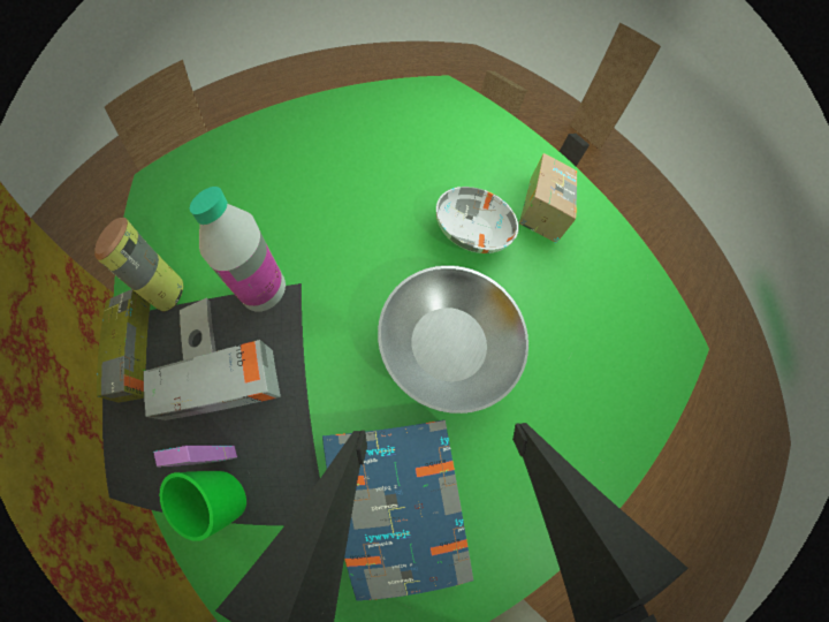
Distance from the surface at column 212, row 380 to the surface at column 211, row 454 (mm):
71 millimeters
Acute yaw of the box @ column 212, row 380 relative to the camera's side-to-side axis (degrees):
18 degrees
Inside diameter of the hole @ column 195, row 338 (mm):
22 millimeters
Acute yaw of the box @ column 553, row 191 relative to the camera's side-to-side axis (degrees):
66 degrees
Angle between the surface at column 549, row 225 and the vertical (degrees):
0 degrees
